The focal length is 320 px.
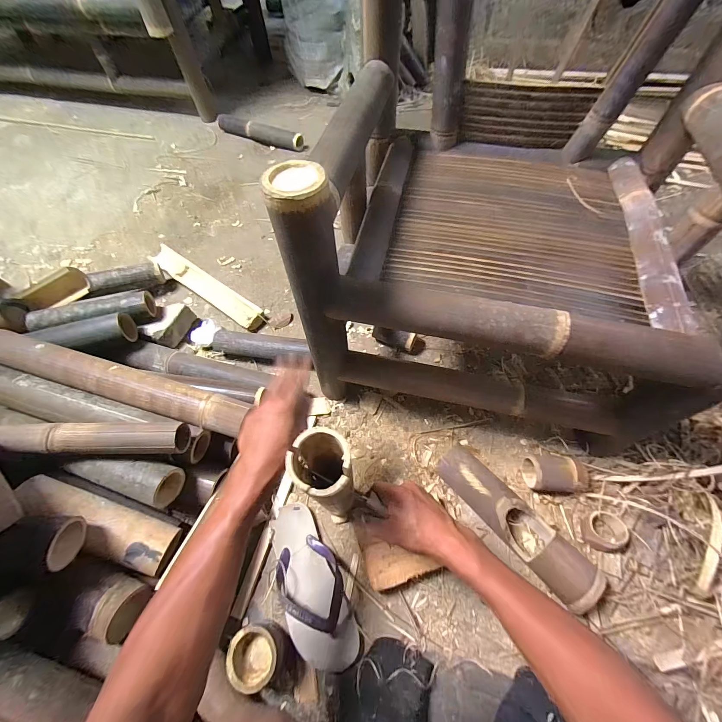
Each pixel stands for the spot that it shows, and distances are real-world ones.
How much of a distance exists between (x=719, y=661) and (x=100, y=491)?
3.352ft

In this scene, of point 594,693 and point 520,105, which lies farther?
point 520,105

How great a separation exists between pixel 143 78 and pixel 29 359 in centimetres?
158.6

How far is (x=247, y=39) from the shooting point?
60.00 inches

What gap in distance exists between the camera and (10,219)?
111.1cm

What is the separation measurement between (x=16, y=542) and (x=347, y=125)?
737 millimetres

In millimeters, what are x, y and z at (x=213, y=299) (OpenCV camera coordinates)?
(-423, -175, 925)

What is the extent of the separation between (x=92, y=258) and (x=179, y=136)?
0.754 m

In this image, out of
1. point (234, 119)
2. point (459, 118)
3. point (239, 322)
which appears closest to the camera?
point (459, 118)

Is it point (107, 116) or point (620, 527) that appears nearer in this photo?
point (620, 527)

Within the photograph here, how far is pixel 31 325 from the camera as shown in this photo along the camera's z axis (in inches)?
29.12

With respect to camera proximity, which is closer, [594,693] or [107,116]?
[594,693]

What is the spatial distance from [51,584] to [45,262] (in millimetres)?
1017

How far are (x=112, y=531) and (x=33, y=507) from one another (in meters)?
0.104

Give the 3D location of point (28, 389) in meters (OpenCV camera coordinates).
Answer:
(-0.634, 0.055, 0.614)

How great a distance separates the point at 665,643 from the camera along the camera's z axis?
0.511m

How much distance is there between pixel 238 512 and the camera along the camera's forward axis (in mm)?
365

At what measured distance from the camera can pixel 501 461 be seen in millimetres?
682

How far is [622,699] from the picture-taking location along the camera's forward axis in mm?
269

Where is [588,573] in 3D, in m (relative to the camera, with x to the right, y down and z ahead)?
(0.365, 0.342, 0.518)

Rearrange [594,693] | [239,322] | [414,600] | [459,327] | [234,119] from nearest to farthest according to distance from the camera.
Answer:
[594,693] → [459,327] → [414,600] → [239,322] → [234,119]

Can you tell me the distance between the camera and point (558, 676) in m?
0.295

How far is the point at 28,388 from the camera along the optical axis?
61.4 cm
